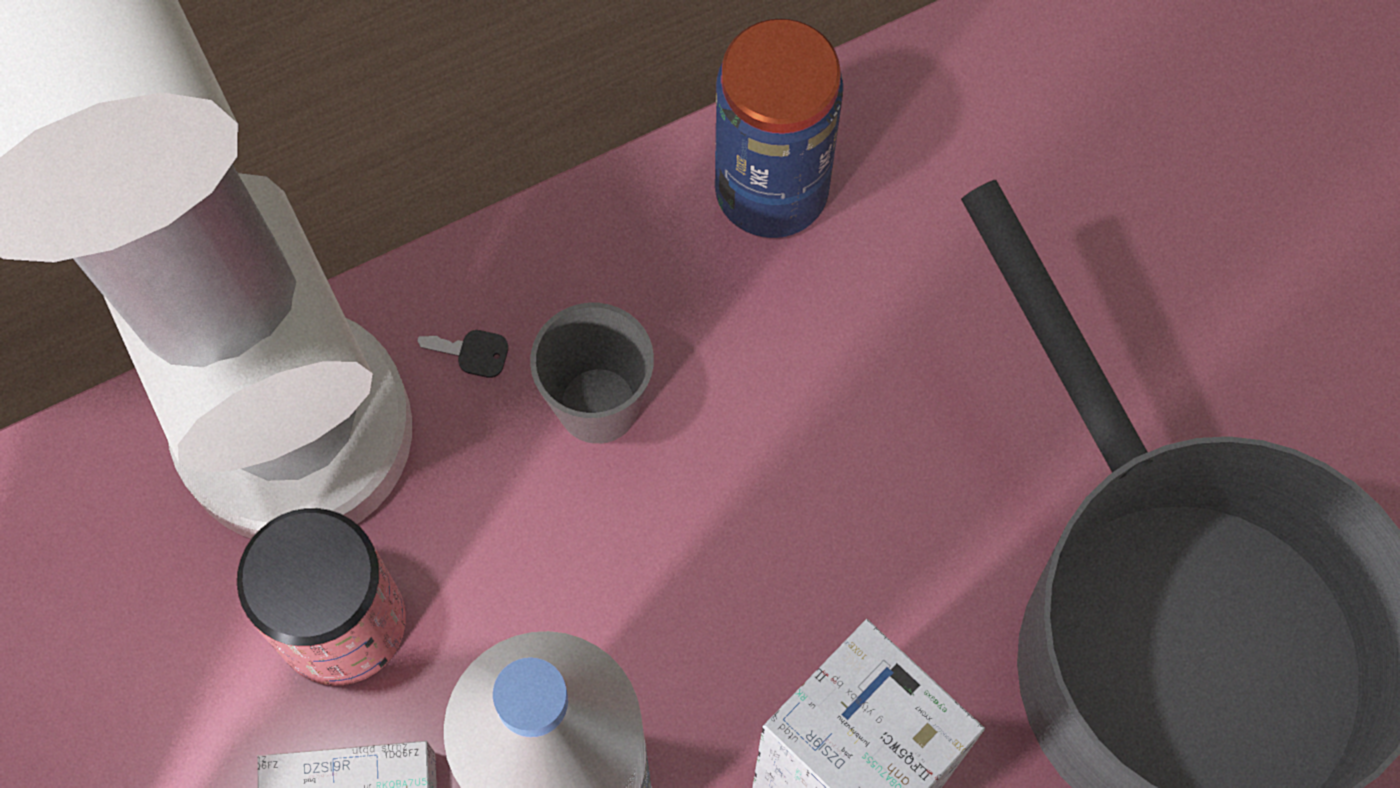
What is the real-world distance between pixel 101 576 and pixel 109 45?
1.719 feet

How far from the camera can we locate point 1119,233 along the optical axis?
124.4 centimetres

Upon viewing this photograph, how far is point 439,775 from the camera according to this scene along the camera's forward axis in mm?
1135

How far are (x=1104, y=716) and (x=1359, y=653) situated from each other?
5.83 inches

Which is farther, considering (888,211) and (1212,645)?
(888,211)

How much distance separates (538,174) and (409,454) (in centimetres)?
81.2

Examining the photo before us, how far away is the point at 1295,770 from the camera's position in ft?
3.71

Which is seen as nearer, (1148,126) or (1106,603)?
(1106,603)

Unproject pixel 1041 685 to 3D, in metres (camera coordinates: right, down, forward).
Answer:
(0.180, 0.154, 1.082)

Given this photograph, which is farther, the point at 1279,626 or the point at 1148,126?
the point at 1148,126

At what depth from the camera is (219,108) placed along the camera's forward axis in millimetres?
745

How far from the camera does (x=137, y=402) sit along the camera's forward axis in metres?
1.21

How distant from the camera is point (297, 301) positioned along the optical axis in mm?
998

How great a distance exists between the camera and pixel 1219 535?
1177 millimetres

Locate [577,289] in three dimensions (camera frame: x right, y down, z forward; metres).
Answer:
(-0.074, -0.063, 1.232)

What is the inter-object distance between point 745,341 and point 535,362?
147 millimetres

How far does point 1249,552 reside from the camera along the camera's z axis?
117.4 cm

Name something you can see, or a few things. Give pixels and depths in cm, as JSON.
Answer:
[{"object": "can", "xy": [321, 596], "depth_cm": 105.6}, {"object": "jar", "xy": [776, 127], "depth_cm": 110.5}]
